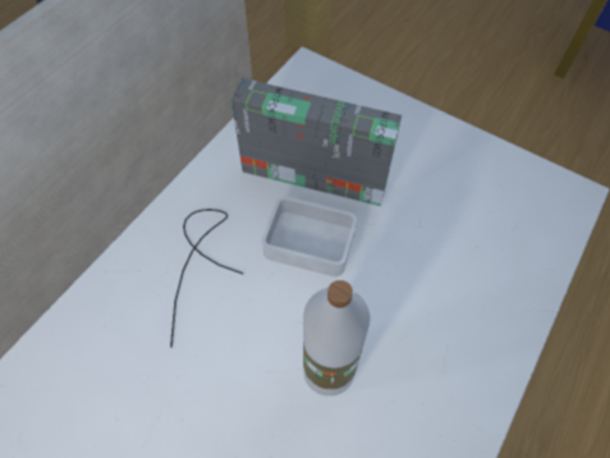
Q: What's the camera depth reading for the point at [279, 149], in mm?
A: Approximately 1015 millimetres.
Q: Checking: how far is the tray at pixel [308, 236] from my camera right now, in mm?
A: Approximately 1031 millimetres.
Q: Guess how far the bottle at pixel [334, 338] is from the lens. I need it in mm.
A: Approximately 667 millimetres.
